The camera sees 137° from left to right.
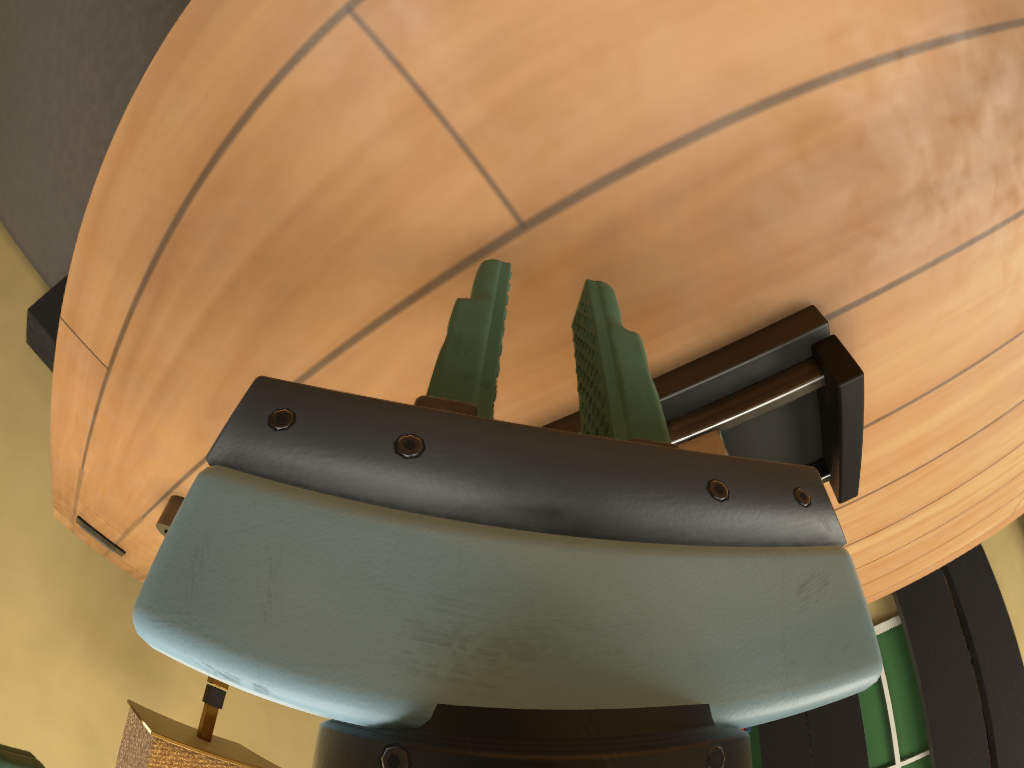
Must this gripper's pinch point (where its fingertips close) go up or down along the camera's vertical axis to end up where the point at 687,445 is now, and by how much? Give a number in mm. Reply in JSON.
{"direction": "down", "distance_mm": 62}

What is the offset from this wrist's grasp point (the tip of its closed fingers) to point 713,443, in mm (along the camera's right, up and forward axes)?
(87, -61, 43)

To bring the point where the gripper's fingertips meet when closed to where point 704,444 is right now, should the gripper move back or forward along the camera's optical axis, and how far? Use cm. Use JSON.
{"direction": "forward", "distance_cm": 4.6}

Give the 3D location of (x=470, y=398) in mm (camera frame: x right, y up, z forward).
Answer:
(-9, -3, 88)

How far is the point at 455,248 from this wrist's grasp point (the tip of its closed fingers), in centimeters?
5.5

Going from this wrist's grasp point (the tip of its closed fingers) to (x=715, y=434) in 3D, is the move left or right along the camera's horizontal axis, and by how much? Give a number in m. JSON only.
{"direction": "right", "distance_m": 0.089}

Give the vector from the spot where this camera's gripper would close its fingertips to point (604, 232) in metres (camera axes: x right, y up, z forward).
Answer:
(0.028, 0.033, 0.023)

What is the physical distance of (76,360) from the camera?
0.24 metres

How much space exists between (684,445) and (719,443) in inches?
0.73

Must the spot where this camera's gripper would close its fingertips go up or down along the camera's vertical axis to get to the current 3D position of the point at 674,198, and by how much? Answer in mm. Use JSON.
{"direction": "up", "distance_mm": 45}

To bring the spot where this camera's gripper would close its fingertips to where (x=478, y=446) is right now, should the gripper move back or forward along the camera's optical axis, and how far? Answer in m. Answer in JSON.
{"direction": "back", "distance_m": 0.086}

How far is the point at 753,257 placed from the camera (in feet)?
0.56

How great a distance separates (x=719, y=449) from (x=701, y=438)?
1.3 centimetres

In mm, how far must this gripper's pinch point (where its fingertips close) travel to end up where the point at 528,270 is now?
42

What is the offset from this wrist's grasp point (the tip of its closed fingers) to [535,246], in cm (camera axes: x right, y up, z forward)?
(-0.1, 2.8, 2.9)

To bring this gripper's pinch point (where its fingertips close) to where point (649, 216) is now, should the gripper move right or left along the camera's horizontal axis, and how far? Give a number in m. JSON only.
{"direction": "right", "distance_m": 0.047}

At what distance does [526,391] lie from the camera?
0.768ft

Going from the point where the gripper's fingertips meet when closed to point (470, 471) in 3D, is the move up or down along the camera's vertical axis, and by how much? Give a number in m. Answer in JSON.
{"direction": "down", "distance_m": 0.044}

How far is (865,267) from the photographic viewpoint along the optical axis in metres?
0.16
